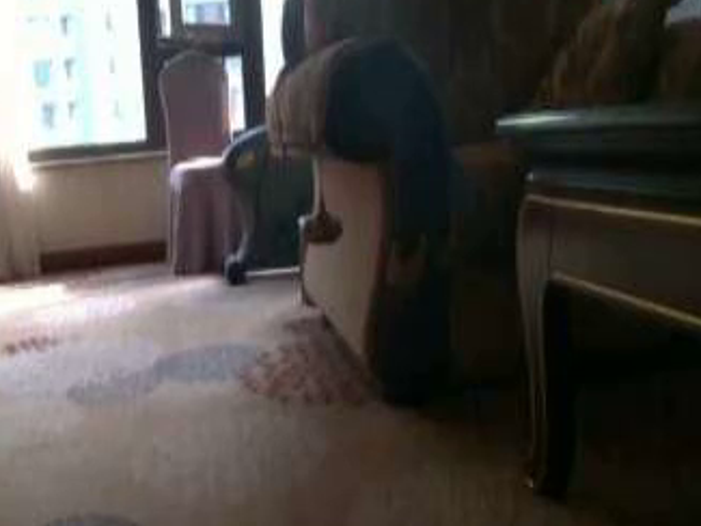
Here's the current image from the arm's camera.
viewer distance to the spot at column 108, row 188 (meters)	3.94
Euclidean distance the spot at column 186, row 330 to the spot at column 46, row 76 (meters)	2.14
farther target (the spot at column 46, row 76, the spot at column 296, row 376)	spot at column 46, row 76
